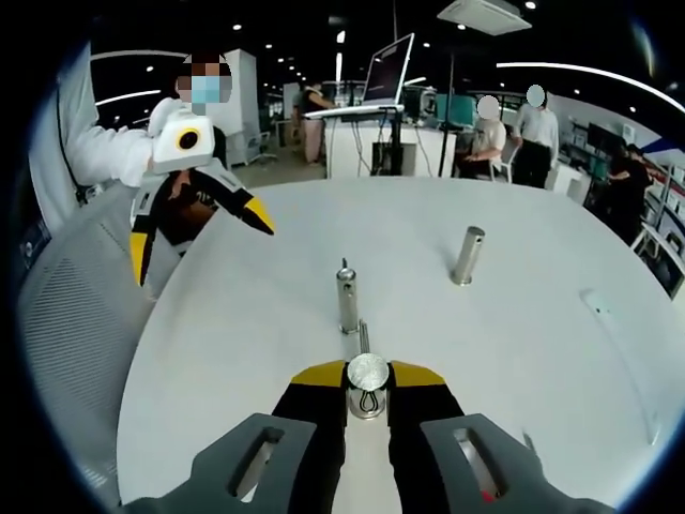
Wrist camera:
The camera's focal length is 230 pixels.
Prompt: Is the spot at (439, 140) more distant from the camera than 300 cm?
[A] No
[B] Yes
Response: [A]

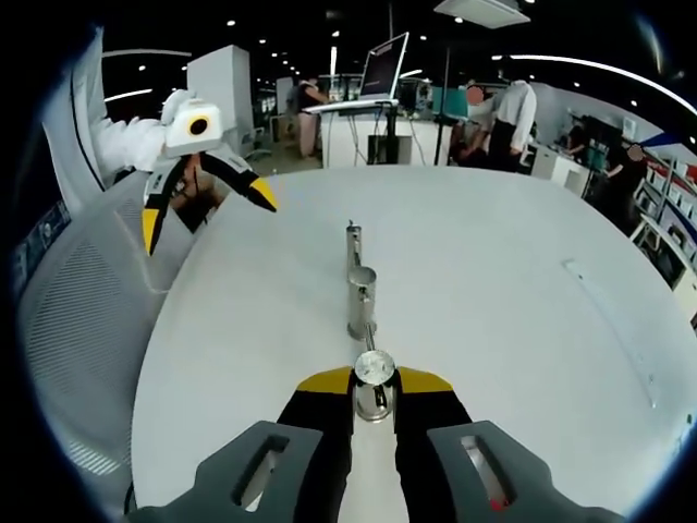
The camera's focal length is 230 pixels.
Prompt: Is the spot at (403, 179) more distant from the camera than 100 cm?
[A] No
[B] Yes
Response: [A]

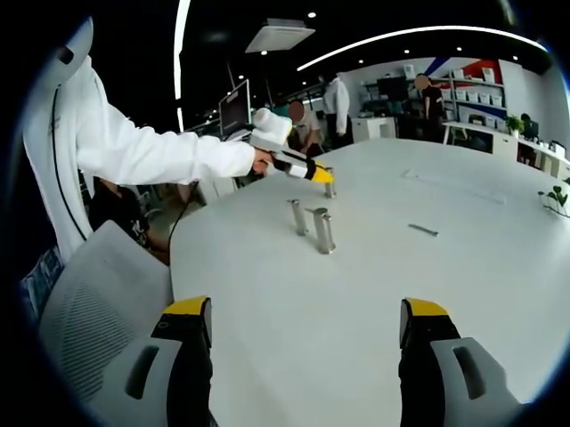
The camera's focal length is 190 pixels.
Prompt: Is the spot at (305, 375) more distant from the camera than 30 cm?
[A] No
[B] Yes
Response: [A]

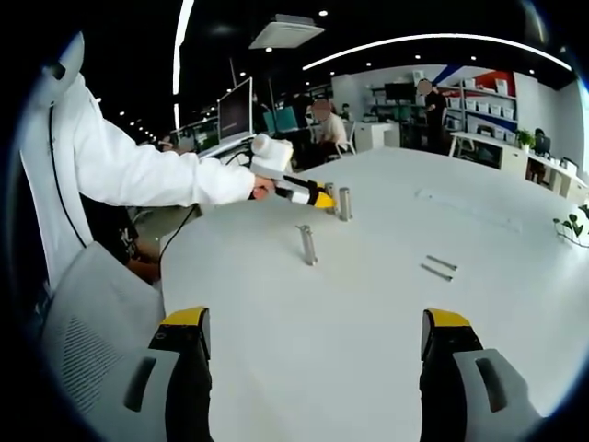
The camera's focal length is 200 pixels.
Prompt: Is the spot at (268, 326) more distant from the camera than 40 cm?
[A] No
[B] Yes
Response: [A]

